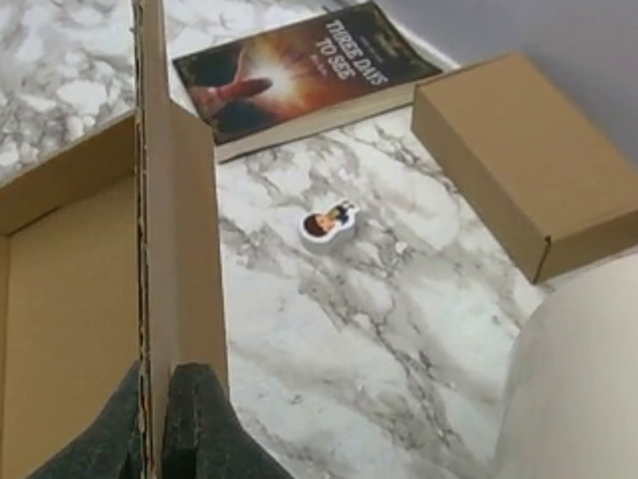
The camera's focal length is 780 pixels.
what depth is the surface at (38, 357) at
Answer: 12.4 in
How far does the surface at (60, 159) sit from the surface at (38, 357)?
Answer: 3.4 in
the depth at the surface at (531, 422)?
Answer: 12.7 in
